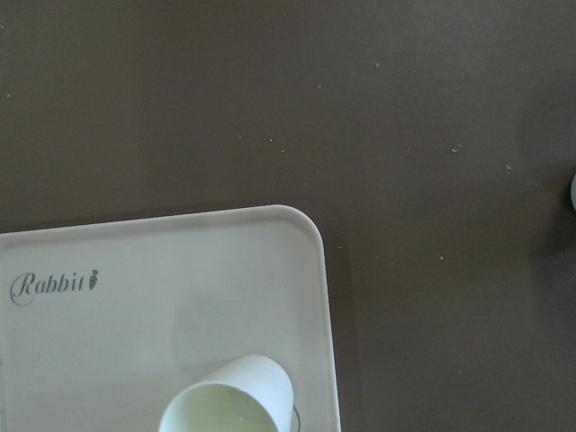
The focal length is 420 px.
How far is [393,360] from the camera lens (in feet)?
0.988

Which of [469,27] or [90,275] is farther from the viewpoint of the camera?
[90,275]

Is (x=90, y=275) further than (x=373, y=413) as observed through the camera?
Yes

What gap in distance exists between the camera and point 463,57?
29.6 centimetres

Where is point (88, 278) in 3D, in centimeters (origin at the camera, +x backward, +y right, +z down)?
(-34.6, -16.7, 5.3)

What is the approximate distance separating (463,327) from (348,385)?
0.092 meters

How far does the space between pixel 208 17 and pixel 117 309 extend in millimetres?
247

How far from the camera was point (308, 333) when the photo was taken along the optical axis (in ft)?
1.022

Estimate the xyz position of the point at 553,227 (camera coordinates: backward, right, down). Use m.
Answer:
(-0.283, 0.180, 0.009)

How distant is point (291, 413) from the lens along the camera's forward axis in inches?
11.33

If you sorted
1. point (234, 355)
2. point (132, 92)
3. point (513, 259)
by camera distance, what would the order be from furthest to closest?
point (132, 92), point (234, 355), point (513, 259)

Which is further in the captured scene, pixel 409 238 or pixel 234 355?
pixel 234 355

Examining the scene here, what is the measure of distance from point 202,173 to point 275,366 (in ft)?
0.520

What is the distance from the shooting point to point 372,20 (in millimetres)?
308

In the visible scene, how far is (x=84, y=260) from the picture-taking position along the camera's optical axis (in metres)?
0.347

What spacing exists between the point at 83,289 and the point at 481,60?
14.03 inches

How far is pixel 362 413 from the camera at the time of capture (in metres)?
0.305

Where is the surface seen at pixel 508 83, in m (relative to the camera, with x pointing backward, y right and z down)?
(-0.290, 0.153, -0.092)

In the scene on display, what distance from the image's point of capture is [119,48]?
1.138 ft

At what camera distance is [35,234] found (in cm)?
35.4

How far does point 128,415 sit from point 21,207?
0.655 ft

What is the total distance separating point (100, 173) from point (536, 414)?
0.375 m

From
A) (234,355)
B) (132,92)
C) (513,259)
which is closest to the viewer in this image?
(513,259)
